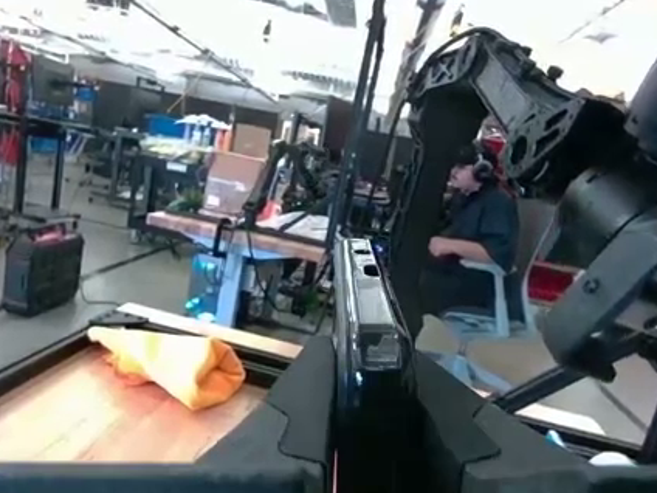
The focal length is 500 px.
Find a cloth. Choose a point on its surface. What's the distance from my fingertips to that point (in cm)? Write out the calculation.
Where the fingertips would meet: pixel (353, 359), depth ≈ 11.0 cm
Cloth: pixel (191, 363), depth ≈ 58.2 cm
Forward = object depth − fingertip depth = 58.2 − 11.0 = 47.2 cm
Right of the fingertips ≈ -14.5 cm
Down from the fingertips ≈ 8.7 cm
Straight-line distance = √(forward² + right² + down²) = √(47.2² + (-14.5)² + 8.7²) = 50.1 cm
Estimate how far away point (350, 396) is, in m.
0.076
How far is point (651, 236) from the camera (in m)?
0.162
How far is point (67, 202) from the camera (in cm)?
481.9
